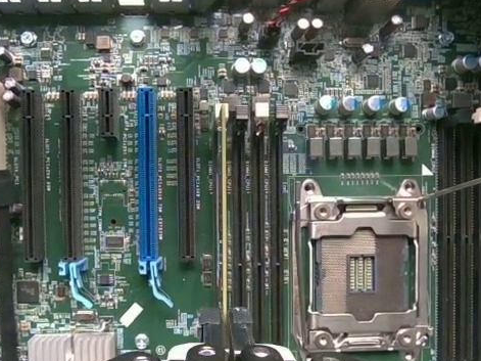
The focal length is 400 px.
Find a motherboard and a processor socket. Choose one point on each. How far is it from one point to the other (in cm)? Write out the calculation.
Motherboard: pixel (193, 191), depth ~ 21.4 cm
Processor socket: pixel (366, 244), depth ~ 21.8 cm
Offset across the image ~ 9.8 cm
Depth offset = 21.8 - 21.4 = 0.4 cm
Straight-line distance = sqrt(offset across the image**2 + depth offset**2) = sqrt(9.8**2 + 0.4**2) = 9.8 cm
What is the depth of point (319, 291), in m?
0.218
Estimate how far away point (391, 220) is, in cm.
21.6
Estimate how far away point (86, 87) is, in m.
0.217
